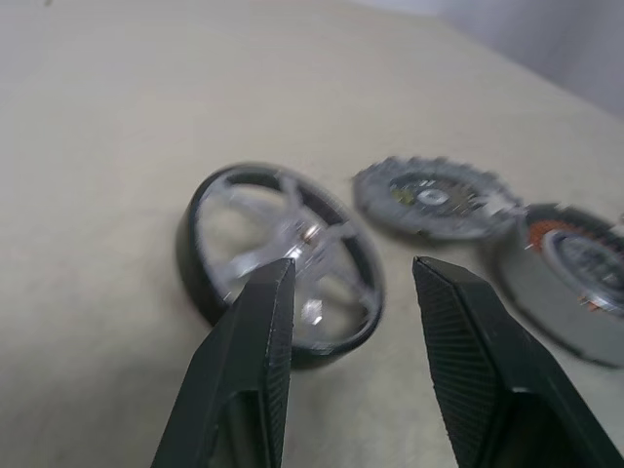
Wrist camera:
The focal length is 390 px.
From where this photo was taken, how far away is the rotor @ column 306, row 243?

roughly 144 mm

distance from the rotor @ column 306, row 243 to the surface at column 87, row 449?

roughly 90 mm

What is the true 3D distance from the surface at column 266, row 425 to the surface at column 65, row 380?

roughly 84 mm

At what distance from the camera does the surface at column 65, row 380 appear?

roughly 114 mm

